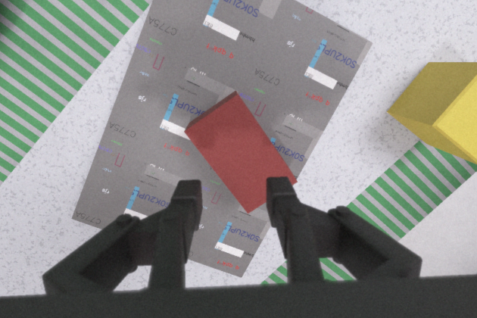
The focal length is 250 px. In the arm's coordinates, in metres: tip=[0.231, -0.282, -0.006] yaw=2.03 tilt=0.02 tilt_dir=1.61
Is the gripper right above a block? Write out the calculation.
Block: pixel (238, 150)
Spot straight below the gripper: (231, 156)
Gap right in the image: about 0.004 m
Gap up in the image: about 0.004 m
Image right, in the arm's axes = (cos(yaw), sin(yaw)) = (cos(2.03), sin(2.03)) = (-0.443, 0.896)
Image up, in the arm's axes = (-sin(yaw), cos(yaw)) = (-0.896, -0.443)
Move = gap right * image right + gap up * image up = 0.004 * (-0.443, 0.896) + 0.004 * (-0.896, -0.443) = (-0.005, 0.002) m
New position = tip + move = (0.231, -0.282) + (-0.005, 0.002) = (0.226, -0.280) m
Length of the move = sqrt((-0.005)^2 + 0.002^2) = 0.005 m
Lined up (within 0.02 m)? 0.005 < 0.02, so yes
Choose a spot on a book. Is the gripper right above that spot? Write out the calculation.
Book: pixel (196, 68)
Spot straight below the gripper: (231, 156)
Gap right in the image: about -0.022 m
Gap up in the image: about 0.055 m
Image right, in the arm's axes = (cos(yaw), sin(yaw)) = (cos(2.03), sin(2.03)) = (-0.443, 0.896)
Image up, in the arm's axes = (-sin(yaw), cos(yaw)) = (-0.896, -0.443)
Move = gap right * image right + gap up * image up = -0.022 * (-0.443, 0.896) + 0.055 * (-0.896, -0.443) = (-0.040, -0.044) m
New position = tip + move = (0.231, -0.282) + (-0.040, -0.044) = (0.191, -0.326) m
Length of the move = sqrt((-0.040)^2 + (-0.044)^2) = 0.059 m
Lined up (within 0.02 m)? 0.059 >= 0.02, so no
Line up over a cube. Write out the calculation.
Cube: pixel (458, 108)
Spot straight below the gripper: (231, 156)
Gap right in the image: about 0.135 m
Gap up in the image: about 0.029 m
Image right, in the arm's axes = (cos(yaw), sin(yaw)) = (cos(2.03), sin(2.03)) = (-0.443, 0.896)
Image up, in the arm's axes = (-sin(yaw), cos(yaw)) = (-0.896, -0.443)
Move = gap right * image right + gap up * image up = 0.135 * (-0.443, 0.896) + 0.029 * (-0.896, -0.443) = (-0.086, 0.108) m
New position = tip + move = (0.231, -0.282) + (-0.086, 0.108) = (0.145, -0.174) m
Length of the move = sqrt((-0.086)^2 + 0.108^2) = 0.138 m
Already lined up (within 0.02 m)? 0.138 >= 0.02, so no
